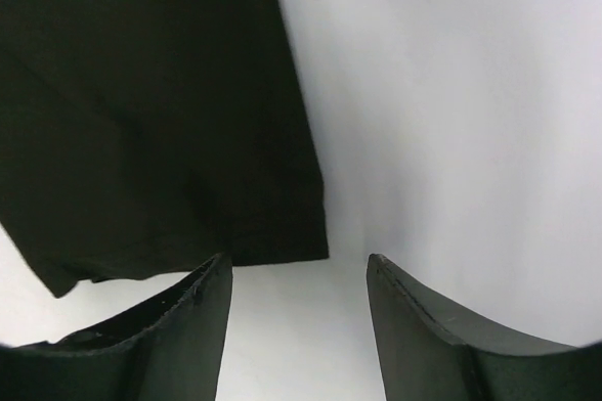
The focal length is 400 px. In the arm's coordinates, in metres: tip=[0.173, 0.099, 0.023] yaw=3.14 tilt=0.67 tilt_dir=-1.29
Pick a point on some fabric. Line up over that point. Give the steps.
Fabric: pixel (141, 145)
Spot straight below the gripper: (303, 258)
Error right in the picture ≈ -0.062 m
Error up in the picture ≈ 0.043 m
Picture right, in the arm's axes = (cos(yaw), sin(yaw)) = (cos(3.14), sin(3.14)) = (-1.000, 0.002)
Picture up, in the arm's axes = (-sin(yaw), cos(yaw)) = (-0.002, -1.000)
Move = error right × picture right + error up × picture up = -0.062 × (-1.000, 0.002) + 0.043 × (-0.002, -1.000) = (0.062, -0.043) m
Target = tip + move = (0.173, 0.099) + (0.062, -0.043) = (0.235, 0.056) m
Length of the move = √(0.062² + (-0.043)²) = 0.075 m
Already lined up (within 0.02 m)? 0.075 ≥ 0.02, so no
